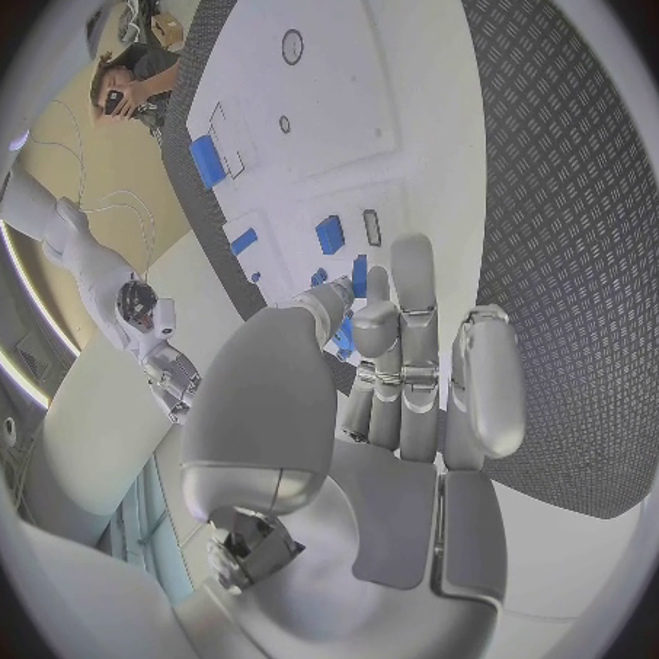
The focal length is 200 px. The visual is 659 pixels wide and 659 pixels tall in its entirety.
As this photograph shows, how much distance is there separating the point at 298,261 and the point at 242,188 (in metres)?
0.114

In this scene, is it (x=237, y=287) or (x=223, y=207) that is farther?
(x=237, y=287)

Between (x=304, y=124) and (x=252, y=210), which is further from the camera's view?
(x=252, y=210)

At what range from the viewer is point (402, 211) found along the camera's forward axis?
0.115 m

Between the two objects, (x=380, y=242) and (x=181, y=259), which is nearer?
(x=380, y=242)

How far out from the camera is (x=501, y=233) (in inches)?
3.40

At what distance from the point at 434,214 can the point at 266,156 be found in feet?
0.521

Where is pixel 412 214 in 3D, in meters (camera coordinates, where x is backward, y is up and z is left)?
(-0.113, 0.059, -0.053)

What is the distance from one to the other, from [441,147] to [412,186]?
1.07 inches

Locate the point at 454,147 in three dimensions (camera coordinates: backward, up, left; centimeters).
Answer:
(-7.5, 7.7, -6.5)

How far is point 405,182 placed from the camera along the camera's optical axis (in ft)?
0.341

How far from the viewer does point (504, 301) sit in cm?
10.6

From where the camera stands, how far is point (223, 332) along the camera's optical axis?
1.360 meters

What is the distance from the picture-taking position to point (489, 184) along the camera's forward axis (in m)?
0.077

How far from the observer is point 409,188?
104mm

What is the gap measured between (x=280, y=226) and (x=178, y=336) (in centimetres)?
133.2

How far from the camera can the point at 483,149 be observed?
65 mm
